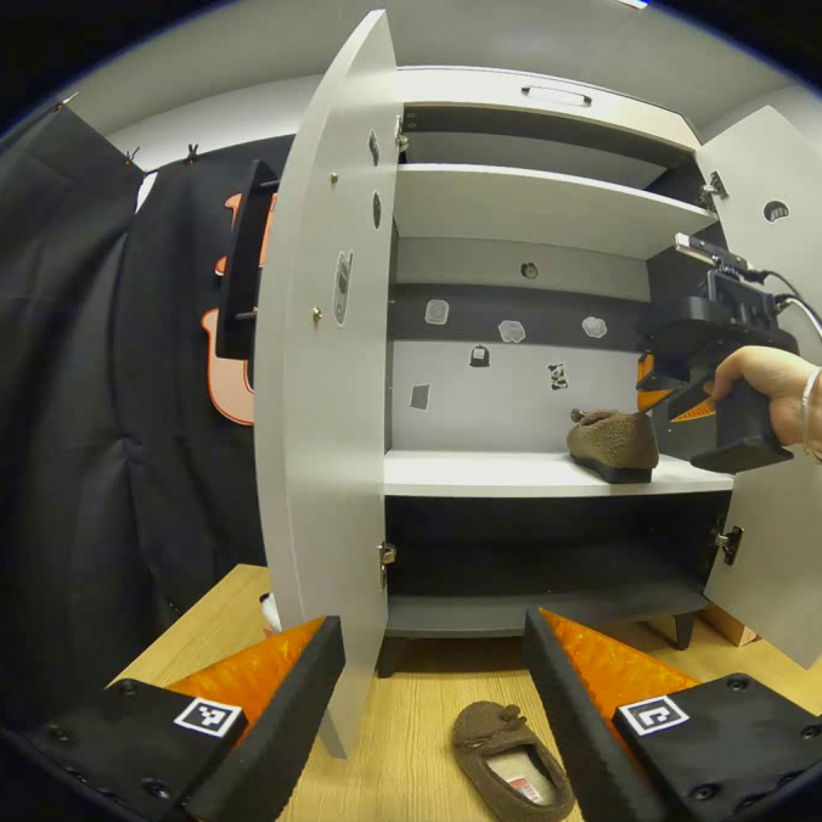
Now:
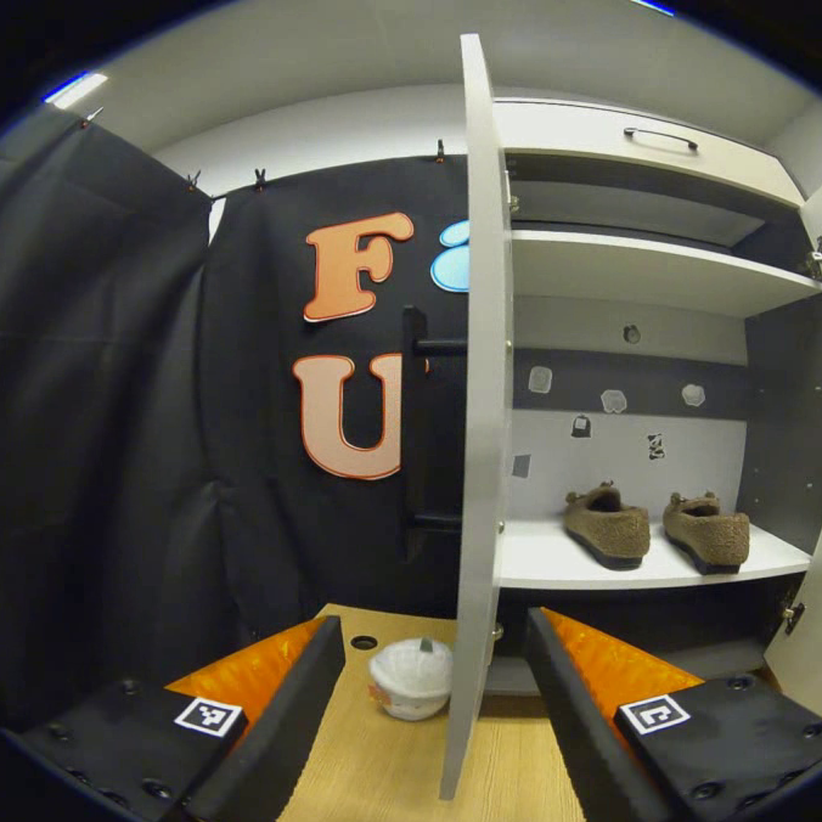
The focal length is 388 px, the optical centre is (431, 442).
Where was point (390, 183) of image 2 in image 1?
hidden
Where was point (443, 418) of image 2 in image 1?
hidden
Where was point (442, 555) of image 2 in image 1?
hidden
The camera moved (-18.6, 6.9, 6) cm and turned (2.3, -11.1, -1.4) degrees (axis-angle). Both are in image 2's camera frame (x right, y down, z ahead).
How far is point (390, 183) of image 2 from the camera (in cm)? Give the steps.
Match in image 1: hidden, so can't triangulate
Depth ≈ 83.1 cm
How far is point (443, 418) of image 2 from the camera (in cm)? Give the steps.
Match in image 1: hidden, so can't triangulate
Depth ≈ 82.3 cm
